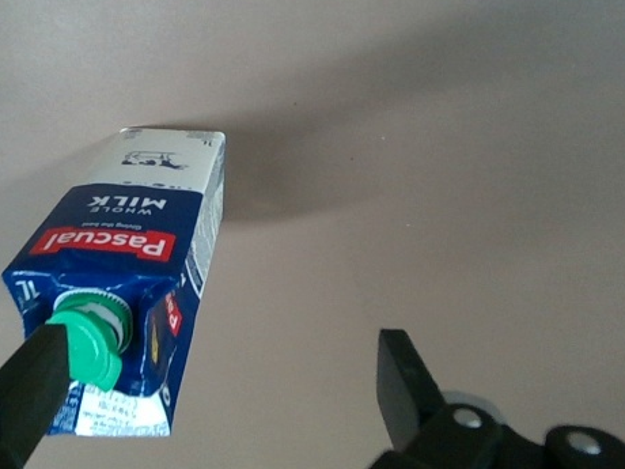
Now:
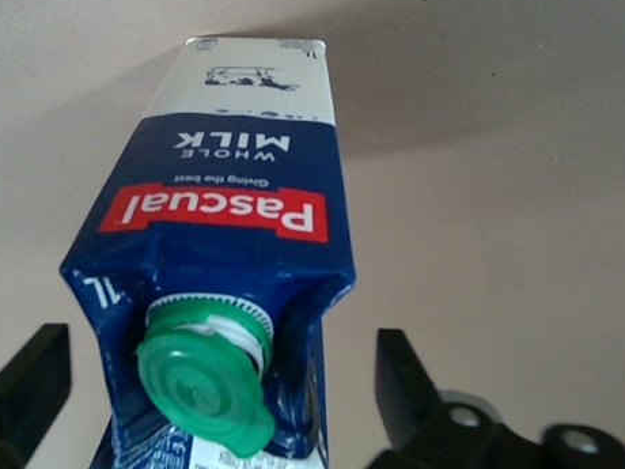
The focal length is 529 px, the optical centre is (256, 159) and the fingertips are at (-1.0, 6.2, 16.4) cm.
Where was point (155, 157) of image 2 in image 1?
[73, 211]
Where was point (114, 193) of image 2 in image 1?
[43, 232]
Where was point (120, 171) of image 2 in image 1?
[49, 220]
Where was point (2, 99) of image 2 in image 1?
out of view
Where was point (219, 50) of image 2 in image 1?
[140, 139]
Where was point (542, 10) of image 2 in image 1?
[384, 113]
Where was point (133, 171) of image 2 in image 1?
[57, 220]
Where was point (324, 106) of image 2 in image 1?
[199, 180]
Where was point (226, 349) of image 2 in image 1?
[96, 322]
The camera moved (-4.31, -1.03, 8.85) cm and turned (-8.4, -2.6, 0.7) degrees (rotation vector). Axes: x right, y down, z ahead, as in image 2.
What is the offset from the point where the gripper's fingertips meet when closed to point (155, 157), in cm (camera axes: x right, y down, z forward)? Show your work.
Match in image 1: (73, 211)
Lens distortion: small
With the camera's turn undone = (73, 211) rotated by (8.4, 2.6, -0.7) degrees = (100, 135)
Shift in x = 100 - 155 = -55 px
Pixels from centre = 100 - 256 = -156 px
Depth = (focal length × move right - pixels from centre × move ahead) / shift = (529 × (-4.31) - (-156) × 8.85) / (-55) = (-2279.99 - (-1380.6)) / (-55) = -899.39 / (-55) = 16.4 cm
Right of the camera = (x - centre x) × depth / focal length = (155 - 256) × 16.4 / 529 = -3.1 cm
Down from the camera = (y - centre y) × depth / focal length = (157 - 159) × 16.4 / 529 = -0.1 cm
From the fingertips = (right, down, depth) - fingertips = (-3.1, -0.1, 16.4) - (-1.0, 6.2, 16.4) = (-2.1, -6.3, 0.0) cm
Would the fingertips close on that exact spot? no
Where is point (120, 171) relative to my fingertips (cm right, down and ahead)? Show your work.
Match in image 1: (49, 220)
Lens distortion: small
With the camera's turn undone = (49, 220) rotated by (8.4, 2.6, -0.7) degrees = (78, 144)
Shift in x = 78 - 120 = -42 px
Pixels from centre = 78 - 256 = -178 px
Depth = (focal length × move right - pixels from centre × move ahead) / shift = (529 × (-4.31) - (-178) × 8.85) / (-42) = (-2279.99 - (-1575.3)) / (-42) = -704.69 / (-42) = 16.8 cm
Right of the camera = (x - centre x) × depth / focal length = (120 - 256) × 16.8 / 529 = -4.3 cm
Down from the camera = (y - centre y) × depth / focal length = (171 - 159) × 16.8 / 529 = 0.4 cm
From the fingertips = (right, down, depth) - fingertips = (-4.3, 0.4, 16.8) - (-1.0, 6.2, 16.4) = (-3.3, -5.8, 0.4) cm
Would the fingertips close on that exact spot? no
